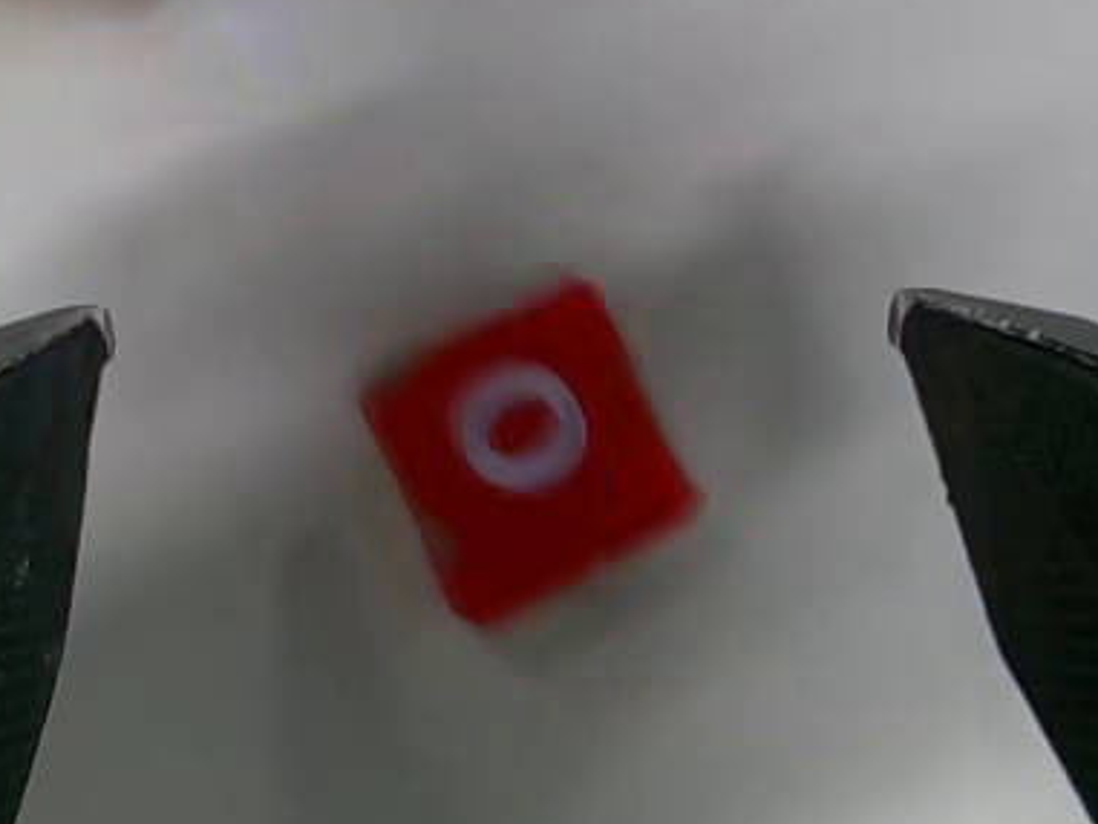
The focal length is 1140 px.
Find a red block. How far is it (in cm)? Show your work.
Location: (520, 436)
Opposite edges: (468, 331), (585, 575)
Size in the image = sqrt((585 - 468)^2 + (575 - 331)^2) = 271 px
Actual size: about 3.1 cm
Distance = focal length * actual size / size in the image = 1140 * 3.1 / 271 = 13.0 cm
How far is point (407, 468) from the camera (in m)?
0.13
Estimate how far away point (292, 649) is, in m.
0.14
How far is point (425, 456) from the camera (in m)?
0.13
